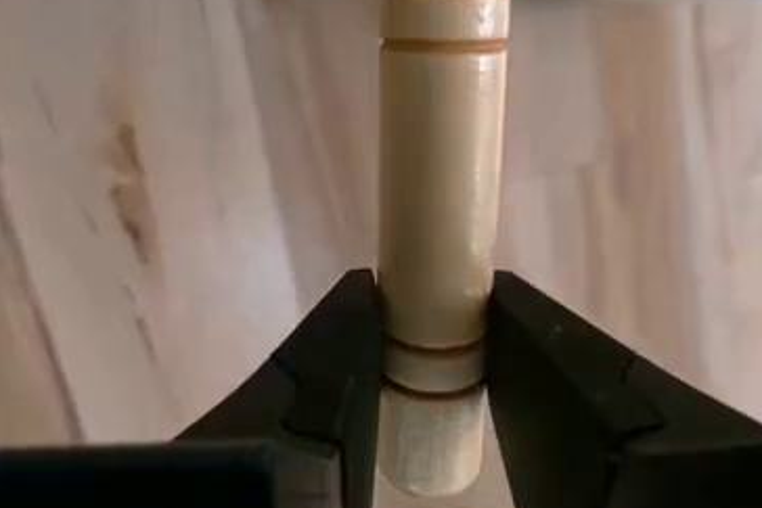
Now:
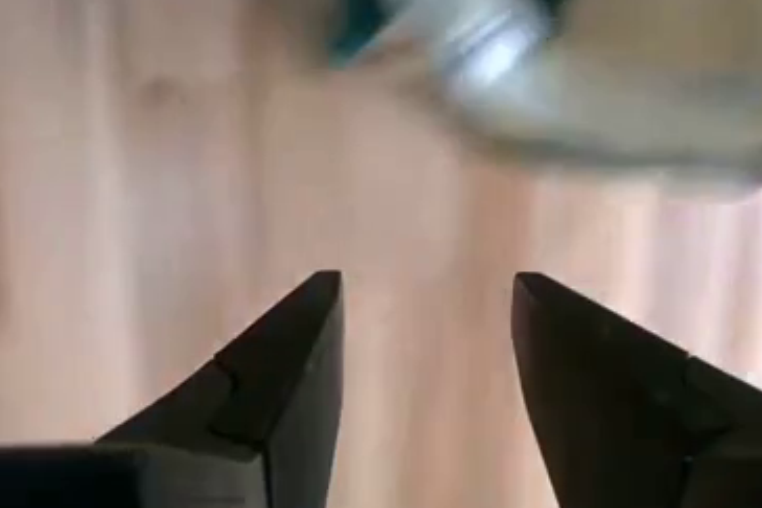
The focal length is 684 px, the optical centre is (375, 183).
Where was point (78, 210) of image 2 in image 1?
[214, 136]
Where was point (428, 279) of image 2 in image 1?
[577, 167]
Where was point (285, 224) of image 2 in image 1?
hidden
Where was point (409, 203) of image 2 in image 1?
[546, 87]
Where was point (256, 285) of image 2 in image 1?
hidden
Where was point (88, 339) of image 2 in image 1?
[239, 275]
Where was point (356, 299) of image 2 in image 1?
[507, 199]
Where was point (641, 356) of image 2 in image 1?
on the gripper
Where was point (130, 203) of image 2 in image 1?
[265, 123]
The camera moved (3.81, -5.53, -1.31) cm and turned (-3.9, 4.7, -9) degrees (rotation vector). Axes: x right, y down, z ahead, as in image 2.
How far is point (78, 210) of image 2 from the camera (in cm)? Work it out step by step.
Match in image 1: (214, 136)
Lens distortion: small
With the camera's turn undone = (214, 136) rotated by (3.9, -4.7, 9) degrees = (166, 58)
Shift in y = 58 − 210 = -152 px
Pixels from centre = 58 − 183 = -125 px
Depth = (focal length × move down − pixels from centre × move ahead) / shift = (684 × (-5.53) − (-125) × (-1.31)) / (-152) = (-3782.52 − 163.75) / (-152) = -3946.27 / (-152) = 26.0 cm
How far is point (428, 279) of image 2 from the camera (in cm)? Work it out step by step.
Match in image 1: (577, 167)
Lens distortion: small
With the camera's turn undone = (577, 167) rotated by (3.9, -4.7, 9) degrees = (522, 148)
Shift in y = 148 − 279 = -131 px
Pixels from centre = 148 − 183 = -35 px
Depth = (focal length × move down − pixels from centre × move ahead) / shift = (684 × (-5.53) − (-35) × (-1.31)) / (-131) = (-3782.52 − 45.85) / (-131) = -3828.37 / (-131) = 29.2 cm
